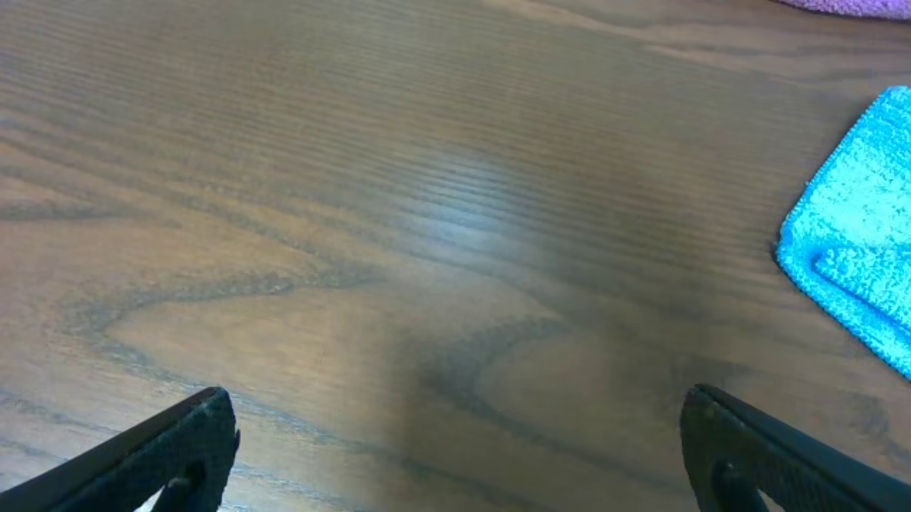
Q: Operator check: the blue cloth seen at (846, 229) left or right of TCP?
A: right
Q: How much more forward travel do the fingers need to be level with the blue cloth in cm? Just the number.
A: 13.7
